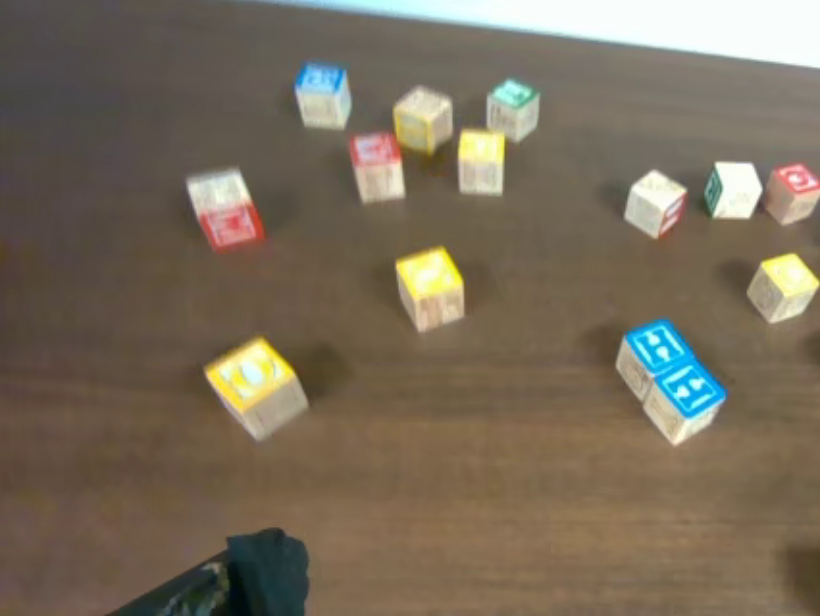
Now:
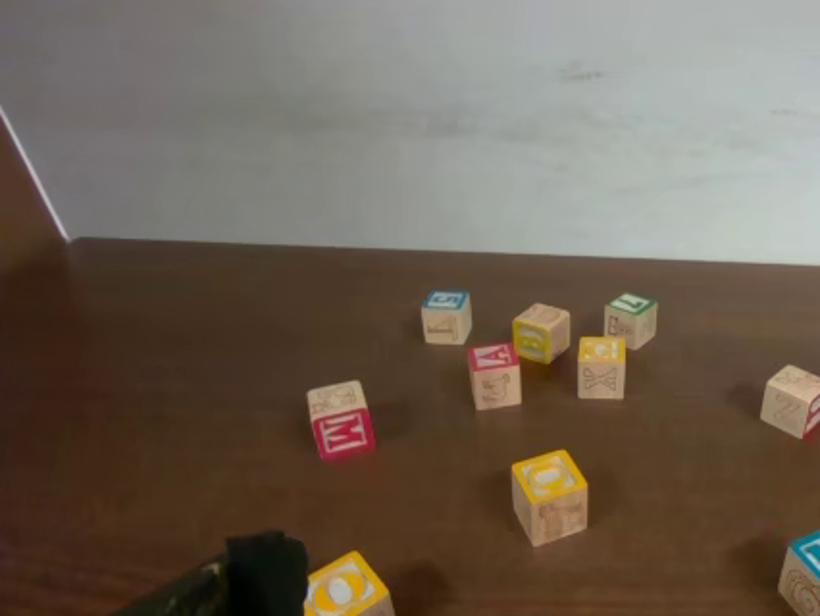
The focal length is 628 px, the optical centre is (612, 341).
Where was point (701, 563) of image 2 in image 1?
[557, 345]
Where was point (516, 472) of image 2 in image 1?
[400, 269]
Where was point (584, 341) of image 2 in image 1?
[465, 136]
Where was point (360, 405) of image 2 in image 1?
[245, 200]
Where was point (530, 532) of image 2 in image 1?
[415, 319]
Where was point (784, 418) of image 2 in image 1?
[643, 220]
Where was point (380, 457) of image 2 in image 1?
[270, 247]
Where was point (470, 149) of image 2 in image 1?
out of view
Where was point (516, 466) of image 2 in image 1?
[400, 263]
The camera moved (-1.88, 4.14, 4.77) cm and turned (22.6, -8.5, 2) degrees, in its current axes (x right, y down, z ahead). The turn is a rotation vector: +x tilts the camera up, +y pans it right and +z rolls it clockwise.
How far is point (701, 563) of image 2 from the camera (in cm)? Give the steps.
In image 1: (557, 345)
Lens distortion: small
Corrected for the turn = (557, 345) rotated by (-22.6, 8.5, -2) degrees = (656, 608)
Parallax in x = 656 - 701 = -45 px
Pixels from centre = 656 - 612 = 44 px
Depth = (focal length × move right - pixels from centre × move ahead) / parallax = (628 × (-1.88) - 44 × 4.77) / (-45) = (-1180.64 - 209.88) / (-45) = -1390.52 / (-45) = 30.9 cm
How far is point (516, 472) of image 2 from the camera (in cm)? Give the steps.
In image 1: (400, 269)
Lens distortion: small
Corrected for the turn = (400, 269) rotated by (-22.6, 8.5, -2) degrees = (497, 526)
Parallax in y = 526 - 472 = 54 px
Pixels from centre = 526 - 341 = 185 px
Depth = (focal length × move down - pixels from centre × move ahead) / parallax = (628 × 4.14 - 185 × 4.77) / 54 = (2599.92 - 882.45) / 54 = 1717.47 / 54 = 31.8 cm
